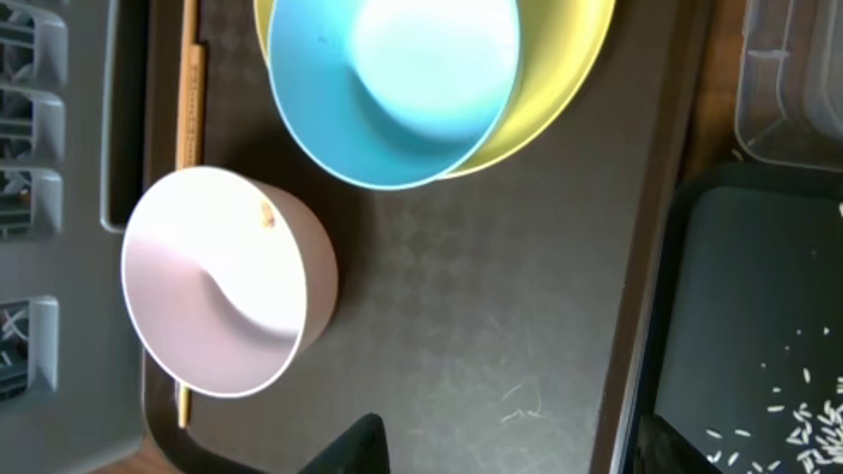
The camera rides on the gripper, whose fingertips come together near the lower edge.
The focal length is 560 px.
Q1. How far should the hand move laterally to line up with the light-blue bowl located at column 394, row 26? Round it. Reply in plain English.
A1. Estimate: 6 cm left.

Q2. How big a vertical shift, in the gripper's frame, aims the gripper at the light-blue bowl? Round it. Reply in plain English.
A2. Target offset 6 cm up.

Q3. Would the gripper still be short of the light-blue bowl after advancing 30 cm in the direction it points?
A3. no

